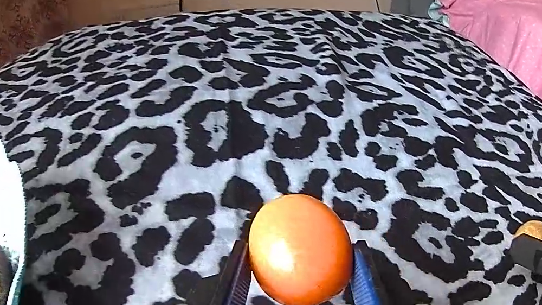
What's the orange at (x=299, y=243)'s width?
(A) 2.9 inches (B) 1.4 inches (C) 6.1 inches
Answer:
B
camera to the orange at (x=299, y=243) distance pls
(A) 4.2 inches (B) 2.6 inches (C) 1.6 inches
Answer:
A
